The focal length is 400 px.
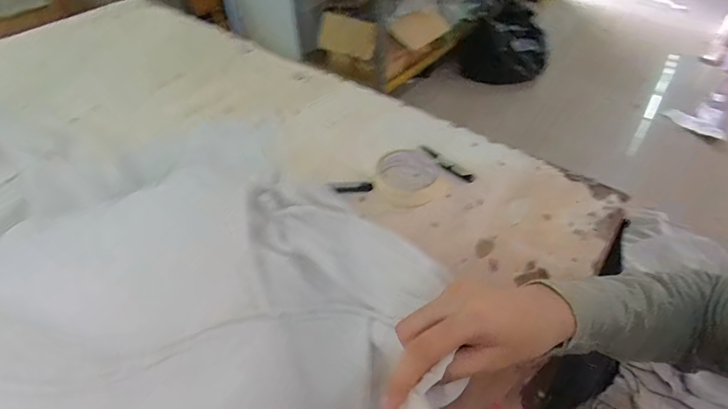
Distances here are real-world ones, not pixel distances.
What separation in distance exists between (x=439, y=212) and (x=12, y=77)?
0.777 meters

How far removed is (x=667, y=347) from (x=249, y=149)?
533 millimetres

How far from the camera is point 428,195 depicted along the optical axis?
533 mm

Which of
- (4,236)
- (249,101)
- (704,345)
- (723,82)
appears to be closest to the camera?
(704,345)

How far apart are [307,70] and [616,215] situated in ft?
1.883

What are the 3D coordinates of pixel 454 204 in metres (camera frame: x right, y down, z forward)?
(0.121, 0.000, 0.526)

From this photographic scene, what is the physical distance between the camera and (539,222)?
49.7 cm

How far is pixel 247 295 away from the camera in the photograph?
0.415m

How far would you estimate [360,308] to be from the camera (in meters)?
0.399

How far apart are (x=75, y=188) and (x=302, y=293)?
0.346 metres

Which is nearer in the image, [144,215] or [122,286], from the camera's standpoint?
[122,286]

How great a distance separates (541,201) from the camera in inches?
20.25

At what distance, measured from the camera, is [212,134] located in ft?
2.014

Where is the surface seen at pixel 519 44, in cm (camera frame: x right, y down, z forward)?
(82.7, -84.6, 207.6)

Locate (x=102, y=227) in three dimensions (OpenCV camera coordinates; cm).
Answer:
(-29.1, 2.6, 46.9)

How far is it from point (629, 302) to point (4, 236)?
63.5 cm

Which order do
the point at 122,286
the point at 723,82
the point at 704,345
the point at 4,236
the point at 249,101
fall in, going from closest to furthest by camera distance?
1. the point at 704,345
2. the point at 122,286
3. the point at 4,236
4. the point at 249,101
5. the point at 723,82

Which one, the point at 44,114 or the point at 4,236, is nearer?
the point at 4,236

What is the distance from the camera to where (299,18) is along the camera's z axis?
6.216 ft

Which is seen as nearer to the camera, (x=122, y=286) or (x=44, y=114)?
(x=122, y=286)

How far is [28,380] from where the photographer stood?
30.9cm

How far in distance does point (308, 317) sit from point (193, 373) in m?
0.113

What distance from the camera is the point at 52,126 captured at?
0.662m
